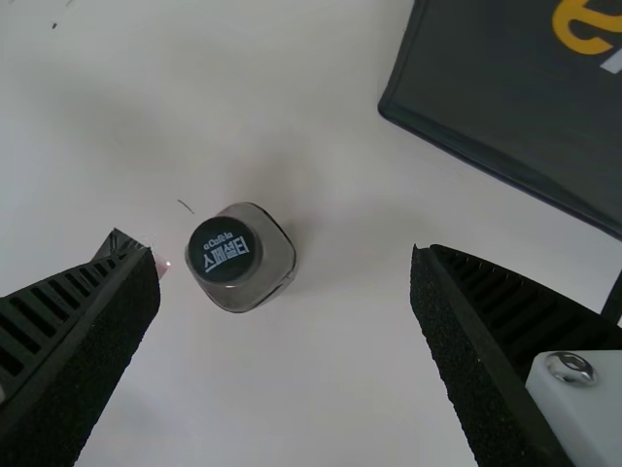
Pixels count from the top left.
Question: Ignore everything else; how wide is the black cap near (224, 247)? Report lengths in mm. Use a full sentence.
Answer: The real-world width of the black cap near (224, 247) is close to 37 millimetres.

